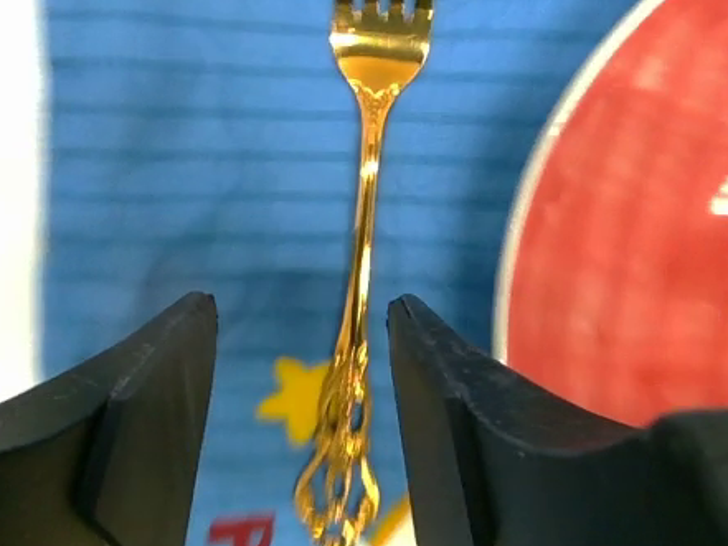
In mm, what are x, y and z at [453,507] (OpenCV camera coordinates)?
(12, 32, 92)

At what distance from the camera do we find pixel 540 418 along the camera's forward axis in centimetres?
8.9

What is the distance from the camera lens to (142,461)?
0.10 metres

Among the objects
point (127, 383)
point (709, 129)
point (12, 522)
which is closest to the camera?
point (12, 522)

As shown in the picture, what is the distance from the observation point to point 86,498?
84 mm

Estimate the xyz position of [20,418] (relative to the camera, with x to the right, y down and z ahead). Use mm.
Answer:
(-49, 20, 89)

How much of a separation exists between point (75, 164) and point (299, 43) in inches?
2.61

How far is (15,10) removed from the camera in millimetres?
172

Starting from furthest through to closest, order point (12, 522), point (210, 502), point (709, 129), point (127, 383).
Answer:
point (210, 502)
point (709, 129)
point (127, 383)
point (12, 522)

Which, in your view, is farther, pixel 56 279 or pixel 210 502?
pixel 210 502

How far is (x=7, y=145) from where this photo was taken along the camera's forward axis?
179 mm

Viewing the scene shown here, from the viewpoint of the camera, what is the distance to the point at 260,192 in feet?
0.57

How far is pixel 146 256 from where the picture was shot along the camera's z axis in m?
0.17

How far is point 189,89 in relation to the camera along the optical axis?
164 millimetres

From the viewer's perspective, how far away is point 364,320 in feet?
0.61

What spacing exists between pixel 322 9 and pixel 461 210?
0.07 metres

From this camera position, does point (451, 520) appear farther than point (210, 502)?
No

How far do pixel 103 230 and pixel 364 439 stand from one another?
0.10 m

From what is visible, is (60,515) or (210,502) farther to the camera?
(210,502)

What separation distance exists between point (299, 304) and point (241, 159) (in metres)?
0.04

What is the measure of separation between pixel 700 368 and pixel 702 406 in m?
0.01

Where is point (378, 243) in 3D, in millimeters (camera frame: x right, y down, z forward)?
(4, -8, 180)

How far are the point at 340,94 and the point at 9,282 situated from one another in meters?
0.11
